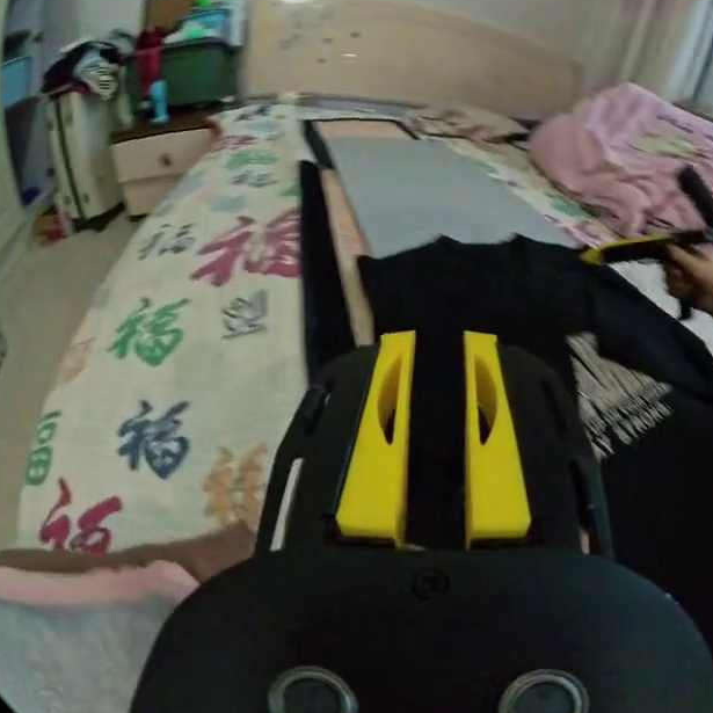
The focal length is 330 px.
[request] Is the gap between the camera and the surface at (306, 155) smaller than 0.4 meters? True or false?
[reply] false
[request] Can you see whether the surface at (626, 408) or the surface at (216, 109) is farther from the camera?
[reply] the surface at (216, 109)
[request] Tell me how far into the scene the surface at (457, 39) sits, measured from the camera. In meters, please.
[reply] about 1.5 meters
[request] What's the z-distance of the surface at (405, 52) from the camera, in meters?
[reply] about 1.5 meters
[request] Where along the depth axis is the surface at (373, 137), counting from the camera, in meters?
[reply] about 1.2 meters
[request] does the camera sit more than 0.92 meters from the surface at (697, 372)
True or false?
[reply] false
